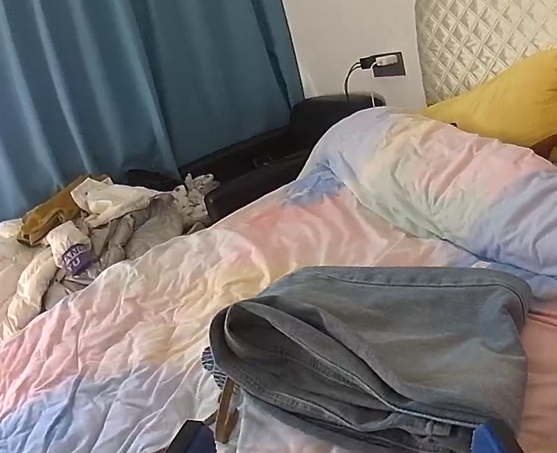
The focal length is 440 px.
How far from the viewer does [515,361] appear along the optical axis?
13.87 inches

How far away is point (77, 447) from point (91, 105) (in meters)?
1.52

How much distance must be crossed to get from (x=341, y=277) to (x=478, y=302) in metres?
0.18

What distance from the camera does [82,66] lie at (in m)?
1.62

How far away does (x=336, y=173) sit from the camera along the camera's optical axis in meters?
0.96

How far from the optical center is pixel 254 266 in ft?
2.50

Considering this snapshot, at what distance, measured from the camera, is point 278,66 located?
200.7 cm

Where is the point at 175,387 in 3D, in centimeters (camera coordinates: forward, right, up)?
(57.1, -14.8, -21.8)

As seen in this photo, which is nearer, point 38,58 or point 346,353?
point 346,353

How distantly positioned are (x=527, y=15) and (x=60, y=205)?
4.836 ft

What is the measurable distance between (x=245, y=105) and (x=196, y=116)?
0.24 meters

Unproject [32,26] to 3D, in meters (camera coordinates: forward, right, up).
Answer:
(1.471, -1.028, 0.867)

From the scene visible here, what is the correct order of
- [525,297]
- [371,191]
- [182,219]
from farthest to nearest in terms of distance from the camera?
1. [182,219]
2. [371,191]
3. [525,297]

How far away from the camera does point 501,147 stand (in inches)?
25.05

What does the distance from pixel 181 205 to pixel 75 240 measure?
0.41 meters

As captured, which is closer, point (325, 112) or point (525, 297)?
point (525, 297)

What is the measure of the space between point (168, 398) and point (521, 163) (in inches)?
24.28

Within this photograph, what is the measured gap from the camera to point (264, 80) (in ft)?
6.55

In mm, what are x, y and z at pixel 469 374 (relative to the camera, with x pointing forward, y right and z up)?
(342, 168, -127)

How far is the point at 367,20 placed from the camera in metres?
1.44

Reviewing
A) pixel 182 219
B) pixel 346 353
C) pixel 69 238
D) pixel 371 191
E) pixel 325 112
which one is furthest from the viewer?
pixel 325 112

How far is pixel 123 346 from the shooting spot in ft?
2.29
